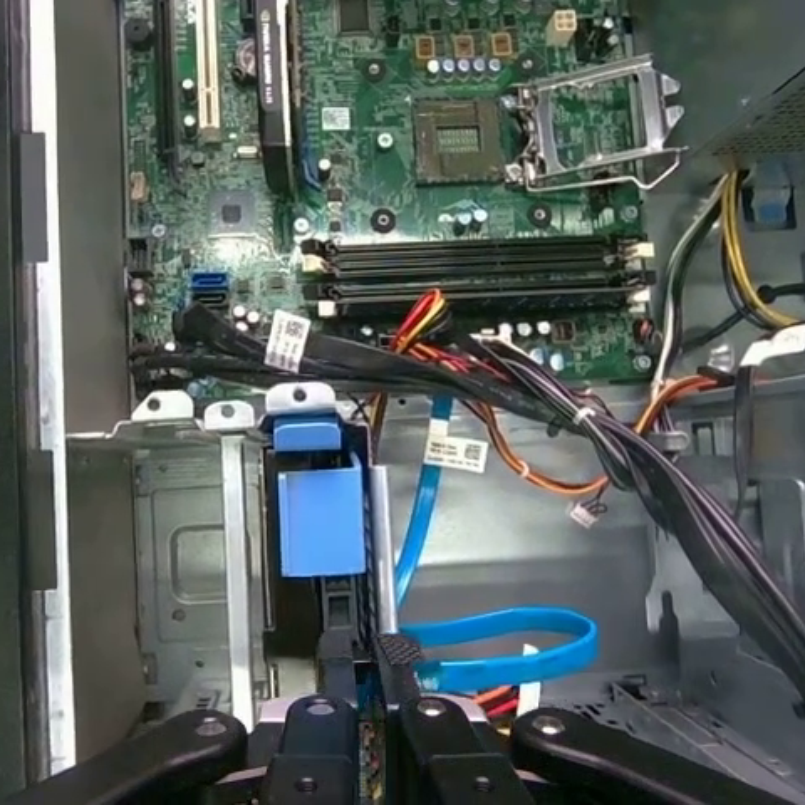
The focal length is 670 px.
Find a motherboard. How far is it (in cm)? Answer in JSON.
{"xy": [327, 150], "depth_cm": 31.5}
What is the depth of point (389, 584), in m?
0.174
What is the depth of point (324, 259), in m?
0.298
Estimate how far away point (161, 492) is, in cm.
31.5
